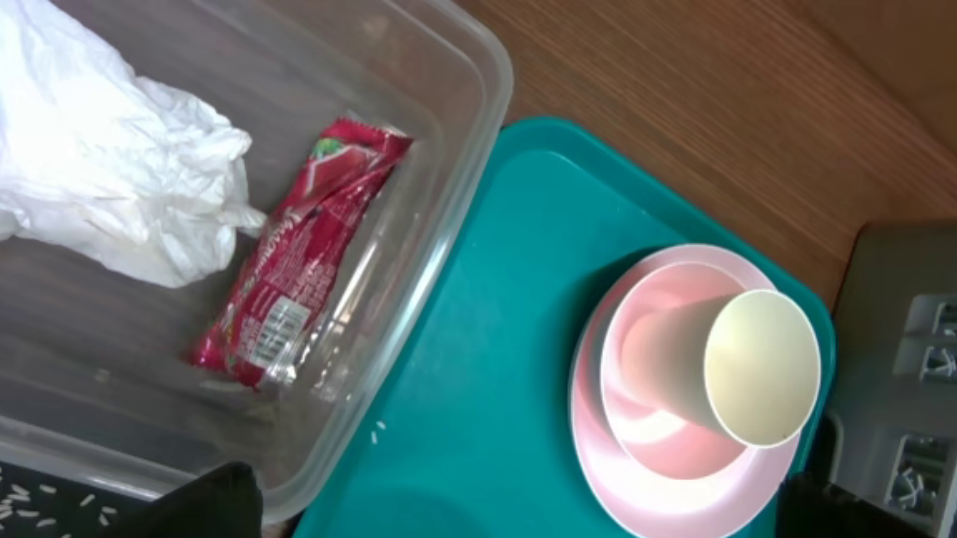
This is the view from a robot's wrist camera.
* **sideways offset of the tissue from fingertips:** Left 15.5 centimeters.
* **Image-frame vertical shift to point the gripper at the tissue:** Up.
